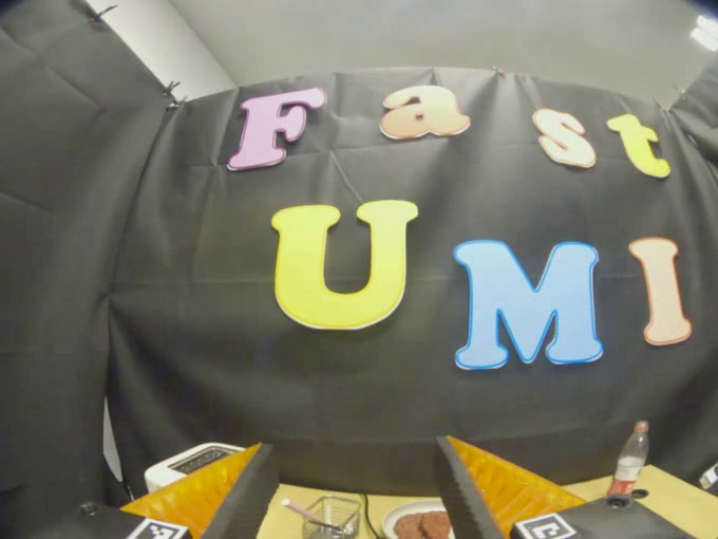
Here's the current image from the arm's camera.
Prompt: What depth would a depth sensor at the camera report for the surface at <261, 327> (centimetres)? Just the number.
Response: 76.5

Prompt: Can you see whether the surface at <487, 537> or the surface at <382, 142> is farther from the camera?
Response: surface at <382, 142>

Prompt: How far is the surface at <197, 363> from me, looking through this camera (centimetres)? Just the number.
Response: 75.3

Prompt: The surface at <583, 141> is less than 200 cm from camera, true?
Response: Yes

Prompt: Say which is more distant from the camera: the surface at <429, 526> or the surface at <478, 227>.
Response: surface at <478, 227>

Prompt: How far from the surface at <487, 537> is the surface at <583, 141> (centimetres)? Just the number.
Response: 121.6

